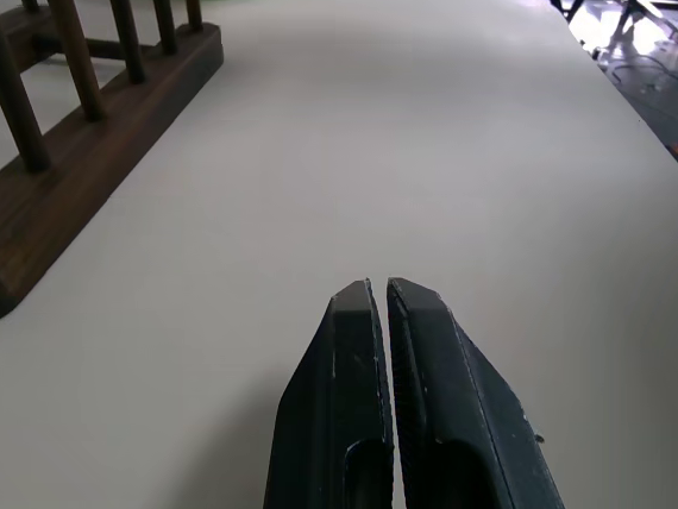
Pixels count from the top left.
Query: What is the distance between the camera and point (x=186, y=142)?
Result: Its depth is about 21.1 cm.
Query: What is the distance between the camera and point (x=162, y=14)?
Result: Its depth is about 23.1 cm.
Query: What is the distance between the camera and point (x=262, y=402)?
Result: Its depth is about 11.8 cm.
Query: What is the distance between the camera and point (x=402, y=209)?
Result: Its depth is about 18.2 cm.
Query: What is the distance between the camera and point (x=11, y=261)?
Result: Its depth is about 13.1 cm.
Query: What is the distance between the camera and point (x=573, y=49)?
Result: Its depth is about 34.5 cm.
